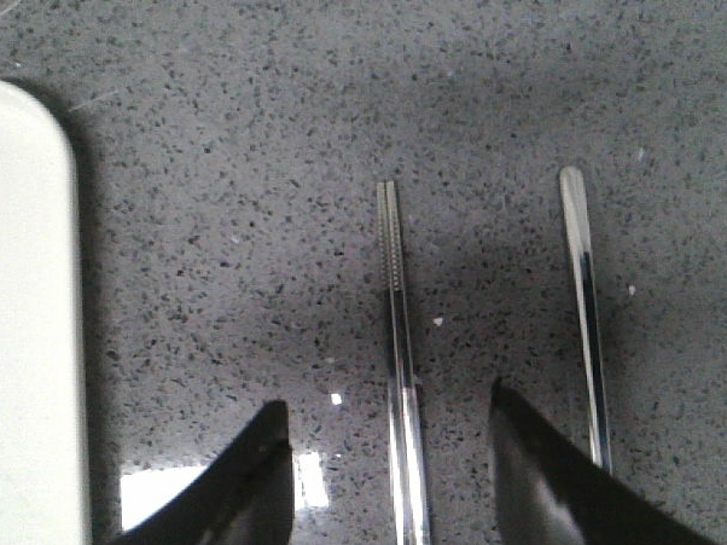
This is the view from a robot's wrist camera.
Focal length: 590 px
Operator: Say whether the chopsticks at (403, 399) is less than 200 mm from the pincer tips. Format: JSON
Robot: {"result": true}
